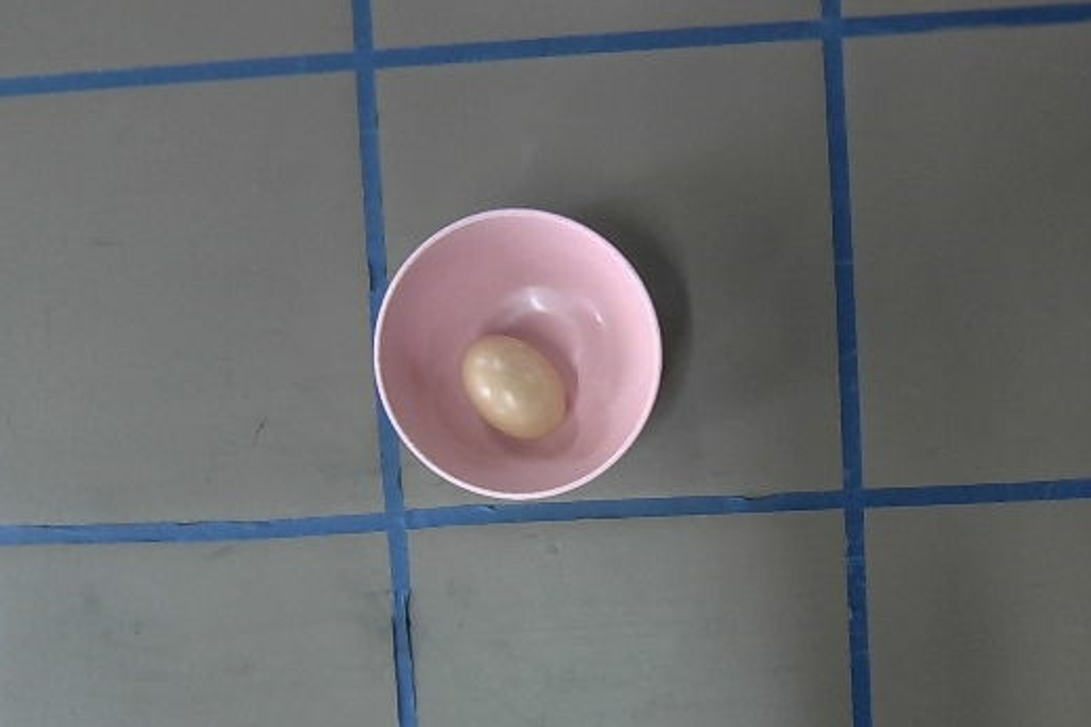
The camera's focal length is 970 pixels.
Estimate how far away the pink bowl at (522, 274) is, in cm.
45.1
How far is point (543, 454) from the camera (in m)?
0.489
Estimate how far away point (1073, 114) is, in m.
0.486
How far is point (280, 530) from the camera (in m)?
0.519
